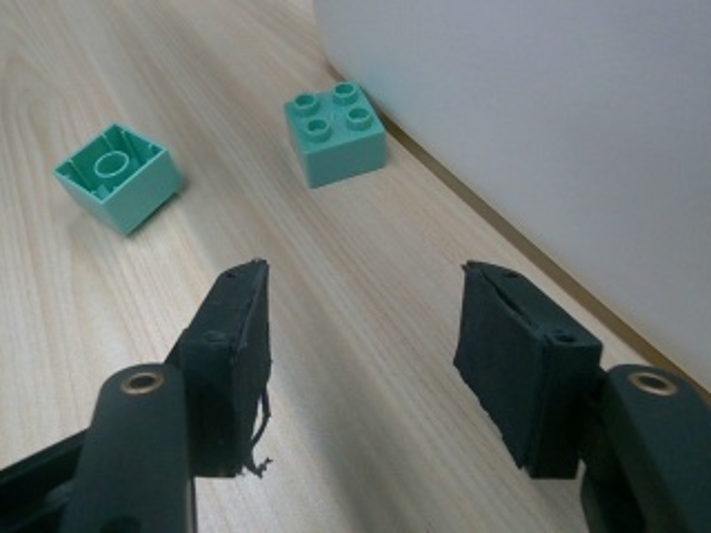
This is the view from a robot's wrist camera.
> how far away is pixel 578,101 from the camera in this shot
Roughly 0.113 m from the viewpoint.
> depth of pixel 516,249 relative to pixel 647,58, how much more
It's 0.074 m farther away.
> Could you estimate how far pixel 701,121 is from the camera?
Estimated at 0.093 m.
> Tell me if pixel 665,149 is nearer to the camera than 0.2 m. (Y/N)
Y
> Estimate the camera's range to pixel 45,298.
Maybe 0.166 m.
> At what distance from the camera does pixel 549,267 appear?
Pixel 549,267 sits about 0.164 m away.
